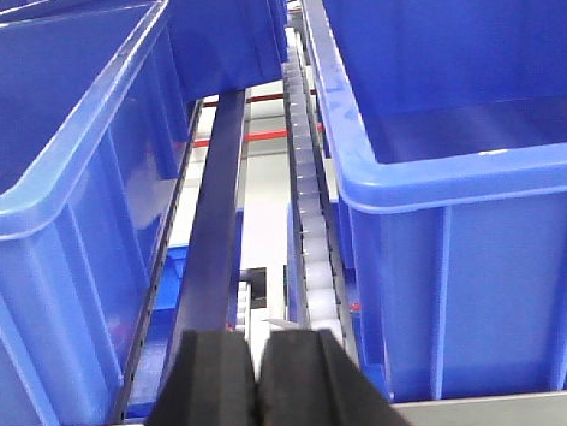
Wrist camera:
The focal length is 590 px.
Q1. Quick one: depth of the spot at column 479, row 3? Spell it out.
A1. six hundred forty-seven millimetres

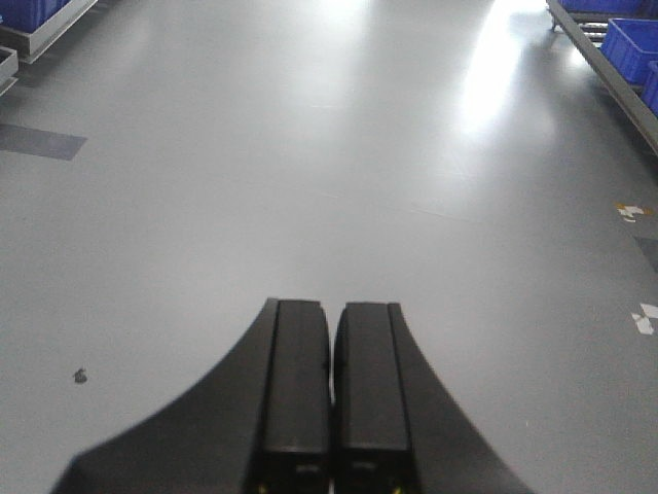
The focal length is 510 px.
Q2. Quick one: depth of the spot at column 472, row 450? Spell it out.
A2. seventy-six millimetres

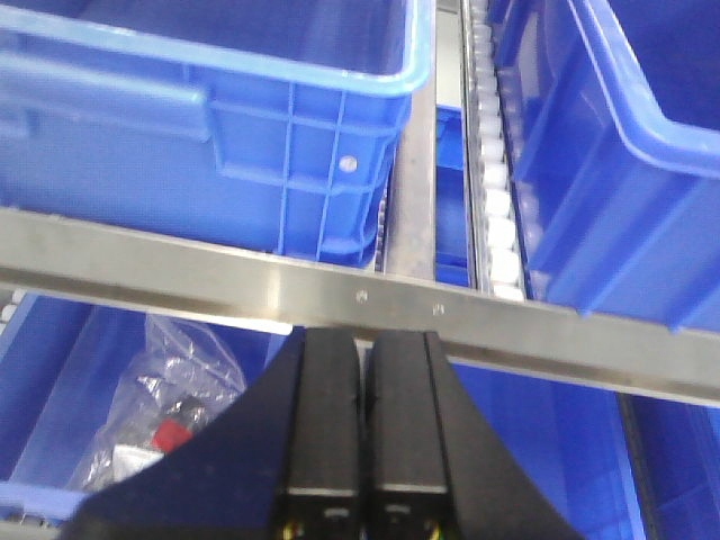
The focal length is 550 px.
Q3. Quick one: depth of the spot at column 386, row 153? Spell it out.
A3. three hundred twenty-seven millimetres

